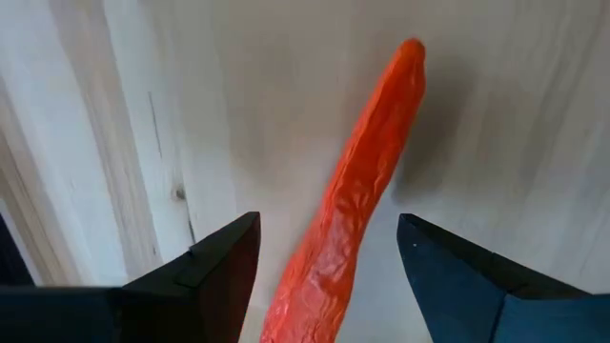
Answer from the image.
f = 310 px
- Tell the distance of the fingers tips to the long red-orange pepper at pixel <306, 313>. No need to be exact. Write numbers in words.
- three centimetres
